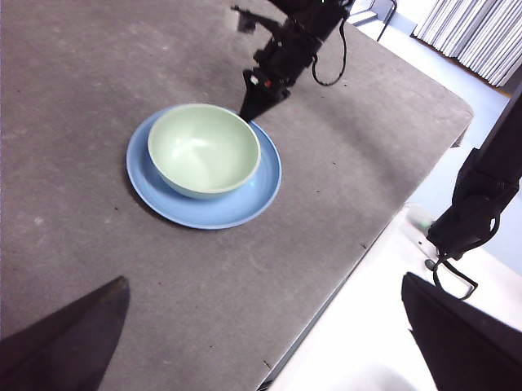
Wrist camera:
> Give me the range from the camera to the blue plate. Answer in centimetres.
about 49.8 cm
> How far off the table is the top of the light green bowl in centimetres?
about 6.6 cm
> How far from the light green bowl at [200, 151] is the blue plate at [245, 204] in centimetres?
about 10.0 cm
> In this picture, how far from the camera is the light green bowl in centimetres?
about 51.9 cm
